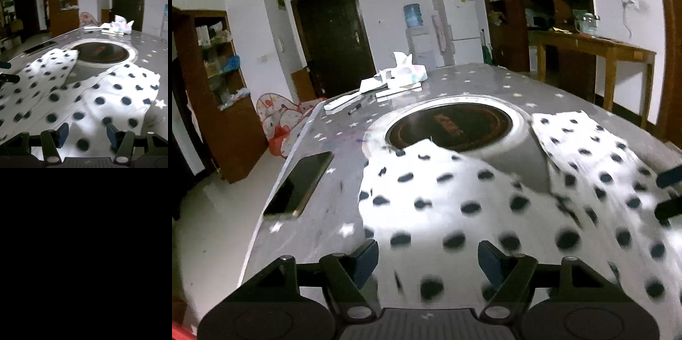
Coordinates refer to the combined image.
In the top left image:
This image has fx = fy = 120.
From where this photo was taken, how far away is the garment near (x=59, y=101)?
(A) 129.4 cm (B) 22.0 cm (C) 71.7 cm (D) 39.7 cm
B
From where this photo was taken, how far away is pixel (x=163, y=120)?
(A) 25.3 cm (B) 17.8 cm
B
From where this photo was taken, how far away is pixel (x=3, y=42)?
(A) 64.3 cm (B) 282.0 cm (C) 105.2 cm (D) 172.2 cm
B
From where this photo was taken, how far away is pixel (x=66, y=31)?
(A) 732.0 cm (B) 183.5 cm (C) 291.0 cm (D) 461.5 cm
C
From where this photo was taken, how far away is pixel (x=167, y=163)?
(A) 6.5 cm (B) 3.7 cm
B
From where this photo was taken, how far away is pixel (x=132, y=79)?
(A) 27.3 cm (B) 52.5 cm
A
